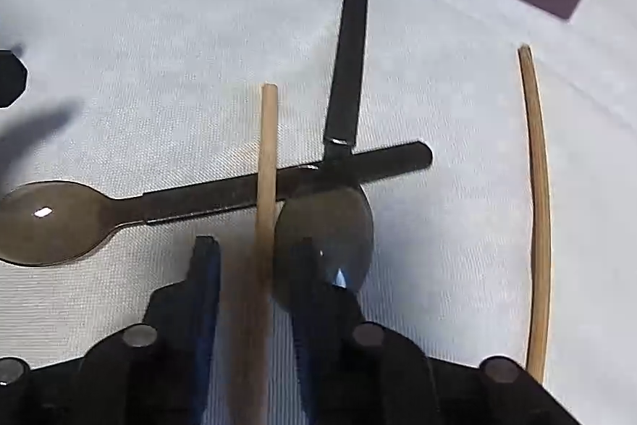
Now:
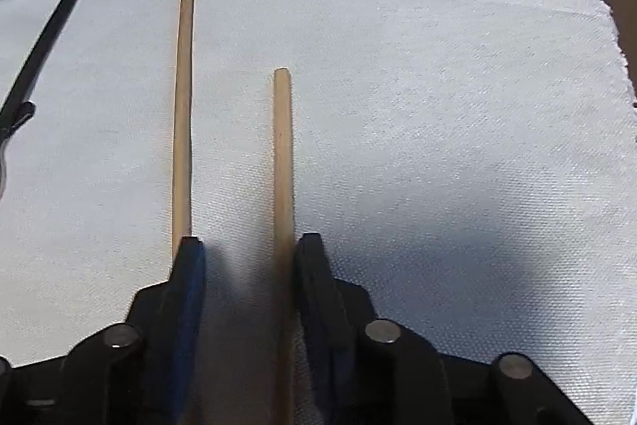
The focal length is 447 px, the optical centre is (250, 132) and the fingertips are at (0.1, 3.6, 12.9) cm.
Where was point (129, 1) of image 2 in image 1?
[453, 27]
